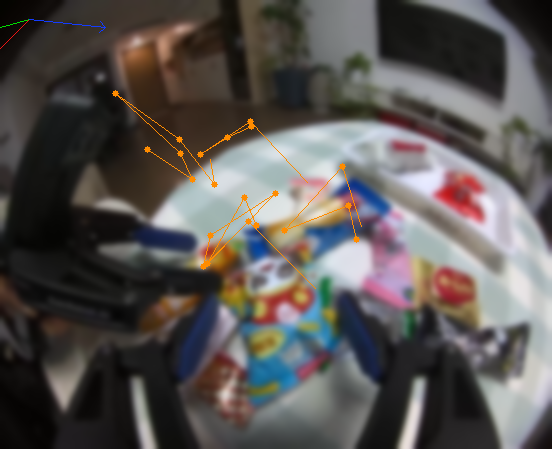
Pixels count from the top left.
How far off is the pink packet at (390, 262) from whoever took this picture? 15.3 centimeters.
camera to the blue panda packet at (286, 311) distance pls 10.8 centimeters.
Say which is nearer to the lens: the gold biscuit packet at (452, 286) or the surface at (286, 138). The gold biscuit packet at (452, 286).
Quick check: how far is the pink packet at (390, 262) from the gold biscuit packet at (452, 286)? 6.6 centimeters.
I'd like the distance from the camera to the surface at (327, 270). 18.3 centimeters.
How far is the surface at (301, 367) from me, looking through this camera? 10.0 centimeters.
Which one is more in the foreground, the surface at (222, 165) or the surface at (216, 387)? The surface at (216, 387).
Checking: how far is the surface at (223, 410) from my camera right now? 9.4 centimeters.
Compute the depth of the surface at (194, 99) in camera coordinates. 356.6 centimeters.
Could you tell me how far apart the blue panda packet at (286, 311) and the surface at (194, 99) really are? 491.9 centimeters.
